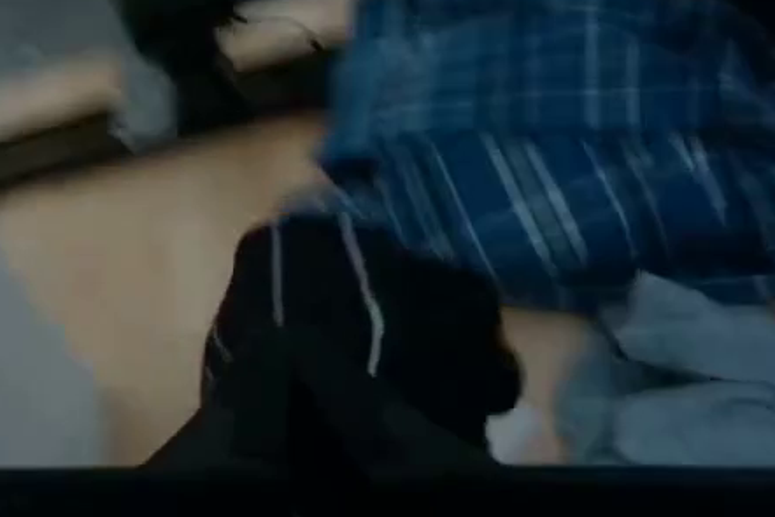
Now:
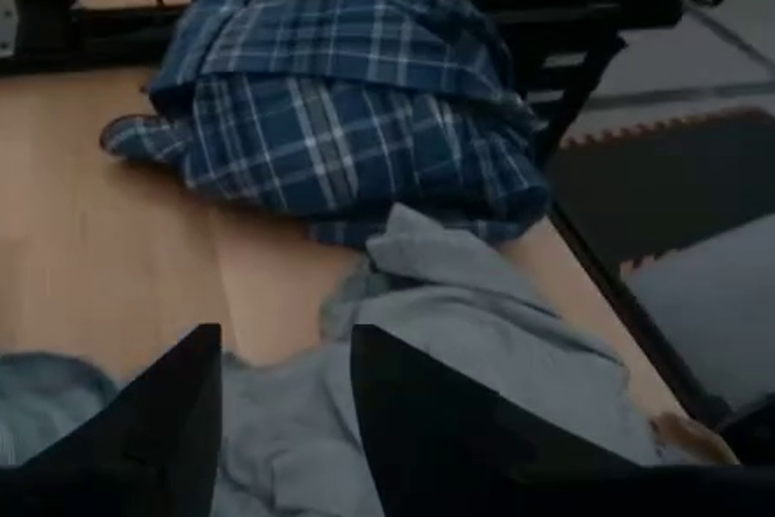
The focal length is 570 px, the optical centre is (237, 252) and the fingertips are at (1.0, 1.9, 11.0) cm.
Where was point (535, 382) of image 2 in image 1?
out of view
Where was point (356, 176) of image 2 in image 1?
[584, 244]
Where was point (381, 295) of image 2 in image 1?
[637, 394]
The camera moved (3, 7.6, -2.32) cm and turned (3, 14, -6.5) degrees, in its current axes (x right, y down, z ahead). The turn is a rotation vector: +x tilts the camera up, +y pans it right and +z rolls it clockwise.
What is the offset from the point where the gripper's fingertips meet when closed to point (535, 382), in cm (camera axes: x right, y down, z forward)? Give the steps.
Match in image 1: out of view, so can't triangulate
Depth ≈ 26.3 cm
Right of the camera ≈ 13.9 cm
Down from the camera ≈ 6.1 cm
From the fingertips = (right, down, depth) − fingertips = (13.9, 6.1, 26.3) − (1.0, 1.9, 11.0) = (12.9, 4.2, 15.3) cm
Would the fingertips close on that exact spot? no
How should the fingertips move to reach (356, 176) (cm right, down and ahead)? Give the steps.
Match in image 1: (584, 244)
Lens distortion: small
Corrected for the turn = (584, 244) rotated by (-3, -14, 6.5) degrees = (413, 301)
Shift in y = 301 − 176 = 125 px
Pixels from centre = 301 − 252 = 49 px
Depth = (focal length × move down − pixels from centre × move ahead) / shift = (570 × 7.6 − 49 × (-2.32)) / 125 = (4332 − (-113.68)) / 125 = 4445.68 / 125 = 35.6 cm
Right of the camera = (x − centre x) × depth / focal length = (356 − 237) × 35.6 / 570 = 7.4 cm
Down from the camera = (y − centre y) × depth / focal length = (176 − 252) × 35.6 / 570 = -4.7 cm
From the fingertips = (right, down, depth) − fingertips = (7.4, -4.7, 35.6) − (1.0, 1.9, 11.0) = (6.4, -6.6, 24.6) cm
Would the fingertips close on that exact spot? no
